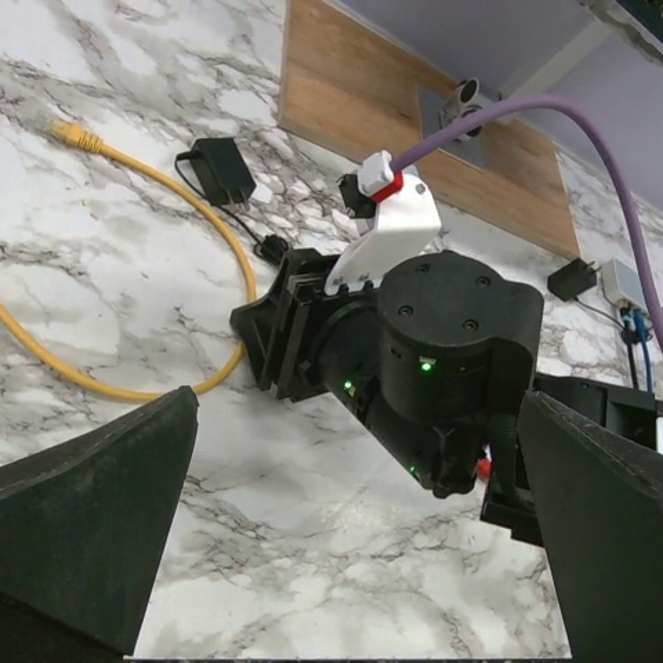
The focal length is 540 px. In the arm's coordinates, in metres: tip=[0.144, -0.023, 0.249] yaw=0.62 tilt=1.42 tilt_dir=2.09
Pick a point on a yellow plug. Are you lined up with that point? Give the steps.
Yellow plug: pixel (78, 137)
Where the gripper would land if lowered straight down: (153, 534)
Gap right in the image ≈ -0.109 m
Gap up in the image ≈ 0.266 m
Image right, in the arm's axes = (cos(yaw), sin(yaw)) = (cos(0.62), sin(0.62)) = (0.814, 0.581)
Image up, in the arm's axes = (-sin(yaw), cos(yaw)) = (-0.581, 0.814)
Move = gap right × image right + gap up × image up = -0.109 × (0.814, 0.581) + 0.266 × (-0.581, 0.814) = (-0.243, 0.153) m
Target = tip + move = (0.144, -0.023) + (-0.243, 0.153) = (-0.099, 0.130) m
Length of the move = √((-0.243)² + 0.153²) = 0.287 m
Lined up (within 0.02 m)? 0.287 ≥ 0.02, so no
